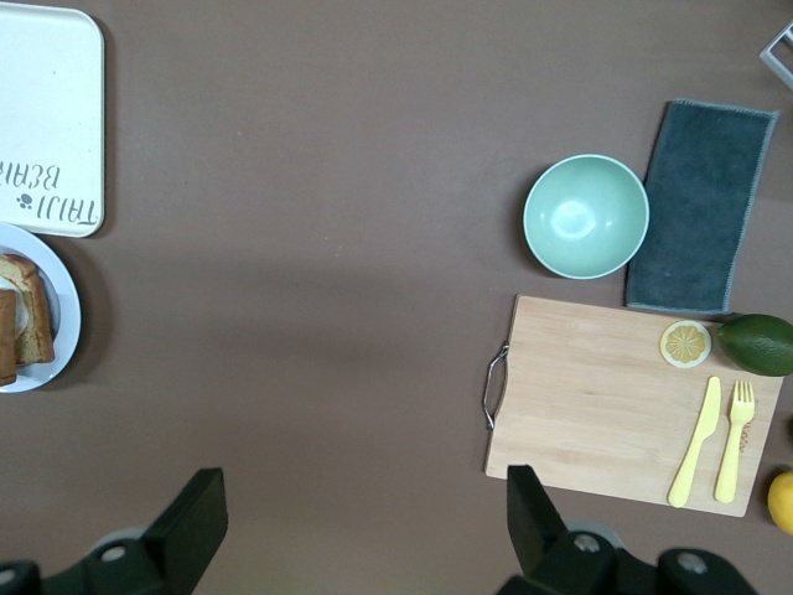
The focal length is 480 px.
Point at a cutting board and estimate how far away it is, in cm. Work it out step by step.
Position in the image: (621, 403)
Endpoints: (503, 384), (768, 428)
Size in pixels = sqrt((768 - 503)**2 + (428 - 384)**2) = 269 px
Physical size ~ 32.9 cm
Depth = focal length * physical size / size in pixels = 480 * 32.9 / 269 = 58.7 cm
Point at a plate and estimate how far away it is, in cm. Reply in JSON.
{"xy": [68, 291], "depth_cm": 58.8}
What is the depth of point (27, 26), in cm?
57.1
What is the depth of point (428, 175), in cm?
57.0
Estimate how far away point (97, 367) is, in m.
0.64
